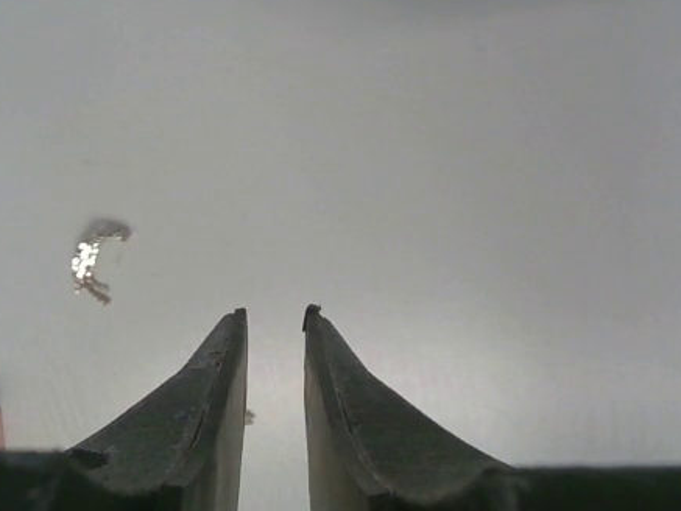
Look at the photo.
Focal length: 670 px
is the spot at column 80, row 284 closer than 10 centimetres to the camera
No
Does the spot at column 552, row 153 fall at a range of less than 40 centimetres from the camera?
Yes
What distance separates the spot at column 501, row 59 from the spot at column 290, row 10?
6.8 centimetres
Does the spot at column 462, row 164 sit beyond the 52 centimetres mark from the camera?
No
Which of these two is further from the camera: the spot at column 427, row 365, the spot at column 501, row 59?
The spot at column 427, row 365
